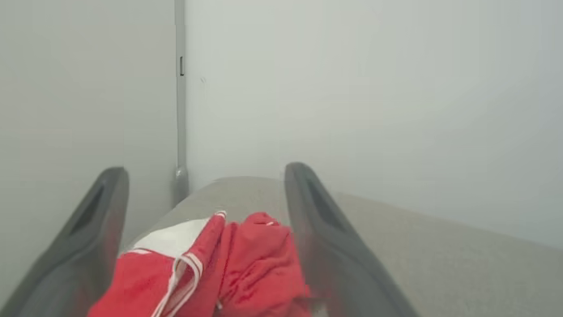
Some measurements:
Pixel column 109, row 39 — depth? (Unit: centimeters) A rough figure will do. 54 centimeters
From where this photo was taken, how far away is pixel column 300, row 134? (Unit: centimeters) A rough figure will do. 72 centimeters
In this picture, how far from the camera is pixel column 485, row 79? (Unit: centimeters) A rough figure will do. 60 centimeters
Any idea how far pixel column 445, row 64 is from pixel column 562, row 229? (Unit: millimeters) 297 millimeters
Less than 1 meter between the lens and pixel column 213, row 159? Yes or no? yes
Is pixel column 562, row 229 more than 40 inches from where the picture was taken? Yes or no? no
